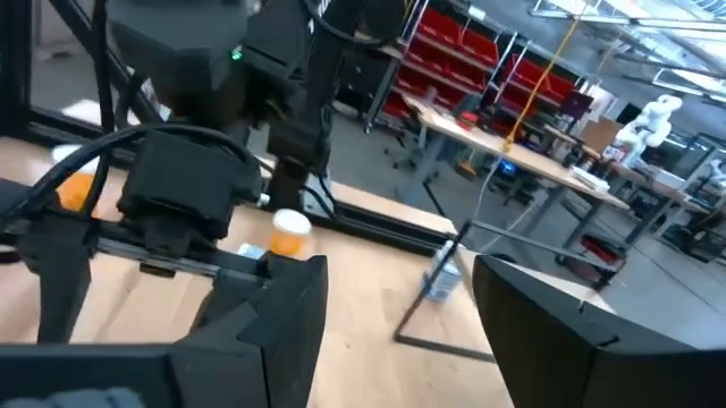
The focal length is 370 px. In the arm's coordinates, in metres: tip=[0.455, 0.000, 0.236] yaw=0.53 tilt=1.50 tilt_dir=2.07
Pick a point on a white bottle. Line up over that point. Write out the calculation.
White bottle: at (447, 281)
Going straight down, the gripper lands: below the image
Gap right in the image ≈ 0.193 m
Gap up in the image ≈ 0.338 m
Image right, in the arm's axes = (cos(yaw), sin(yaw)) = (cos(0.53), sin(0.53)) = (0.863, 0.506)
Image up, in the arm's axes = (-sin(yaw), cos(yaw)) = (-0.506, 0.863)
Move = gap right * image right + gap up * image up = 0.193 * (0.863, 0.506) + 0.338 * (-0.506, 0.863) = (-0.004, 0.389) m
Goal = tip + move = (0.455, 0.000) + (-0.004, 0.389) = (0.451, 0.389) m
Distance to move = sqrt((-0.004)^2 + 0.389^2) = 0.389 m
Lined up before moving (within 0.02 m)? 0.389 >= 0.02, so no
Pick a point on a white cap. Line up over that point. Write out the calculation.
White cap: at (290, 221)
Going straight down, the gripper lands: below the image
Gap right in the image ≈ -0.040 m
Gap up in the image ≈ 0.304 m
Image right, in the arm's axes = (cos(yaw), sin(yaw)) = (cos(0.53), sin(0.53)) = (0.863, 0.506)
Image up, in the arm's axes = (-sin(yaw), cos(yaw)) = (-0.506, 0.863)
Move = gap right * image right + gap up * image up = -0.040 * (0.863, 0.506) + 0.304 * (-0.506, 0.863) = (-0.188, 0.242) m
Goal = tip + move = (0.455, 0.000) + (-0.188, 0.242) = (0.267, 0.242) m
Distance to move = sqrt((-0.188)^2 + 0.242^2) = 0.306 m
Lined up before moving (within 0.02 m)? 0.306 >= 0.02, so no
